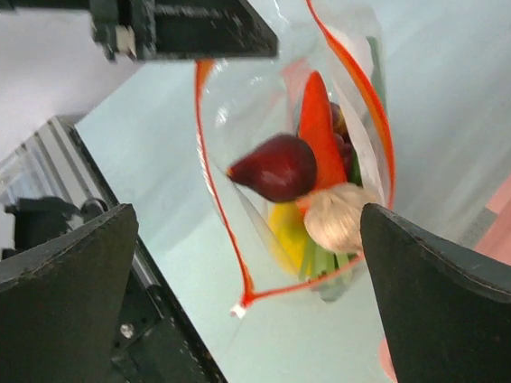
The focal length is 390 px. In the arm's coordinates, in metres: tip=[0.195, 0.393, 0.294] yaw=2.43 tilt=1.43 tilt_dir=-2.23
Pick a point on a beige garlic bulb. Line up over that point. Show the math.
Beige garlic bulb: at (335, 204)
Where the gripper would land: (353, 321)
Gap right in the image ~ 0.020 m, after correcting for the viewing angle (in raw pixels, the point is left of the landing spot)
Gap up in the image ~ 0.043 m
Image right, in the arm's axes = (cos(yaw), sin(yaw)) = (cos(2.43), sin(2.43)) = (-0.757, 0.653)
Image up, in the arm's axes = (-sin(yaw), cos(yaw)) = (-0.653, -0.757)
Move = gap right * image right + gap up * image up = 0.020 * (-0.757, 0.653) + 0.043 * (-0.653, -0.757) = (-0.043, -0.019) m
Target = tip + move = (0.195, 0.393) + (-0.043, -0.019) = (0.152, 0.374) m
Distance to move = sqrt((-0.043)**2 + (-0.019)**2) = 0.047 m
Lined up to begin with (within 0.02 m)? 0.047 >= 0.02, so no
